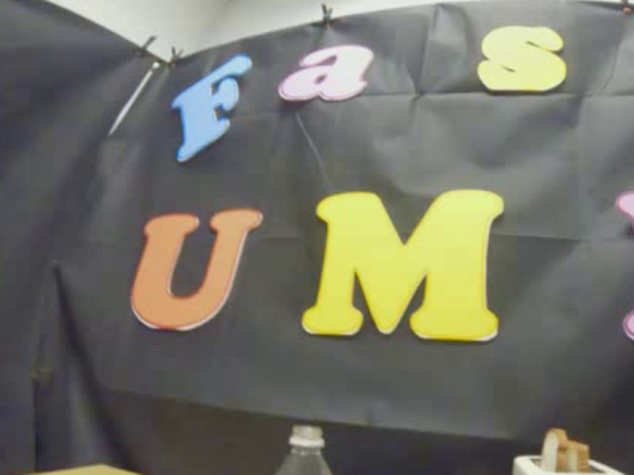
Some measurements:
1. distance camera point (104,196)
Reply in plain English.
In camera coordinates, point (104,196) has a depth of 1420 mm.
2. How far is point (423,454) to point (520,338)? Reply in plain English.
Measured in 3D, the distance from point (423,454) to point (520,338) is 271 mm.
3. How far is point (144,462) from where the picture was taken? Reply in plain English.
Point (144,462) appears at a camera distance of 954 mm.
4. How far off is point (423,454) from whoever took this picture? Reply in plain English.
Point (423,454) appears at a camera distance of 700 mm.
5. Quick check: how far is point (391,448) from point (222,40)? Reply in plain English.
The estimated distance from point (222,40) to point (391,448) is 1621 mm.
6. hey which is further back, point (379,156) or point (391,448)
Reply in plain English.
Between point (379,156) and point (391,448), the one lying at greater depth is point (379,156).
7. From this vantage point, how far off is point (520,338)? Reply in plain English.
From where the picture was taken, point (520,338) is about 718 mm away.
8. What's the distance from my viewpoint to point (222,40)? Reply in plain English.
Point (222,40) sits 1656 mm from the camera.
